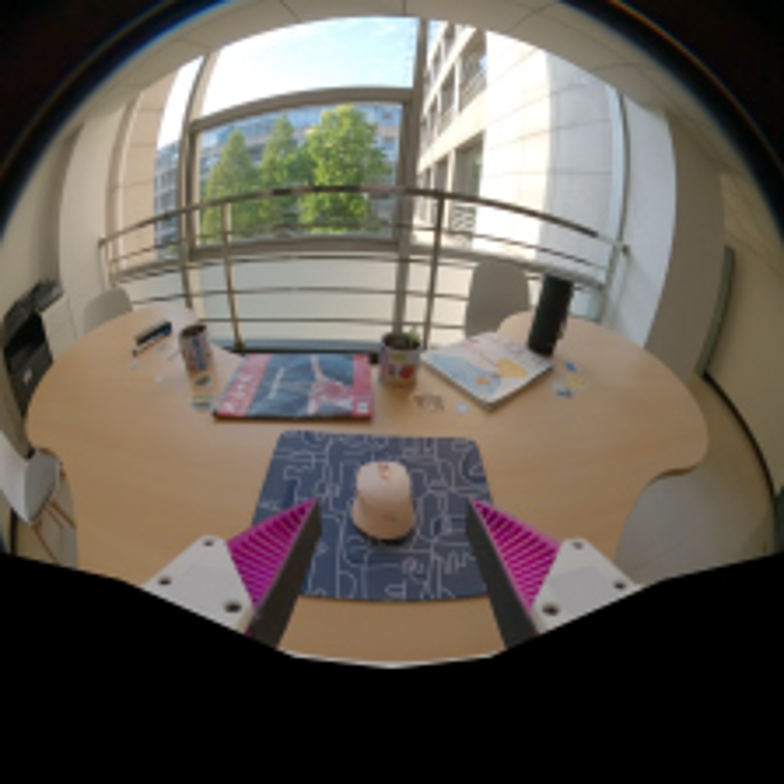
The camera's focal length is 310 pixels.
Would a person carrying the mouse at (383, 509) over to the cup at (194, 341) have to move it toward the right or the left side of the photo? left
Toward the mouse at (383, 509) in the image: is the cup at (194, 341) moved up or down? down
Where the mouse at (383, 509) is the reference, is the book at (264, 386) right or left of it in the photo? left
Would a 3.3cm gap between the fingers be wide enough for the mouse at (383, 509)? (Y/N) N
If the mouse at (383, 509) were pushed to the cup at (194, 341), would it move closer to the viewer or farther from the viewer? farther
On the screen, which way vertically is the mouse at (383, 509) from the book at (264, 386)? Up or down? down
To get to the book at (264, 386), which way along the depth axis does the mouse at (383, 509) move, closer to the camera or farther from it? farther
